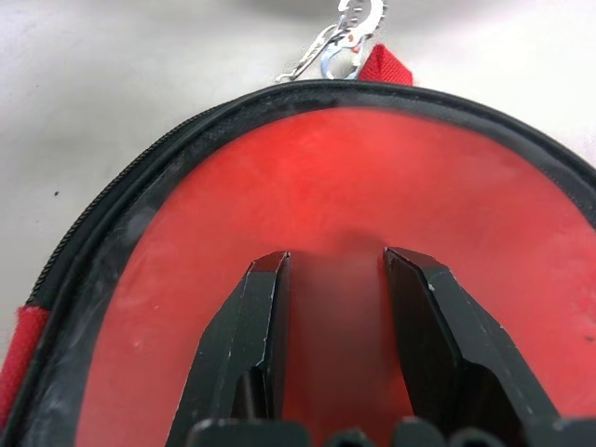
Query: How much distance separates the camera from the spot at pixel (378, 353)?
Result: roughly 93 mm
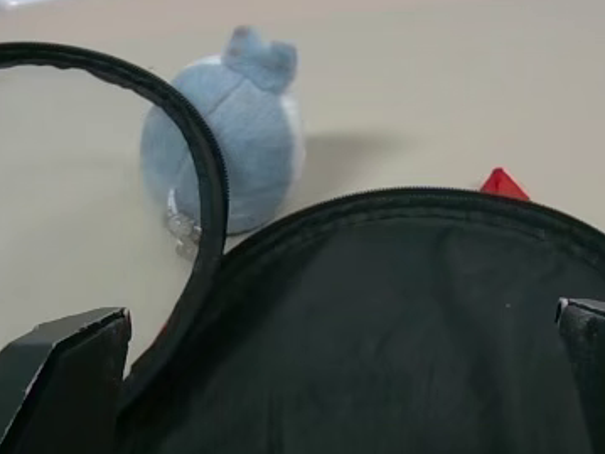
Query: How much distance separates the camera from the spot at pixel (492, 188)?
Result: roughly 272 mm
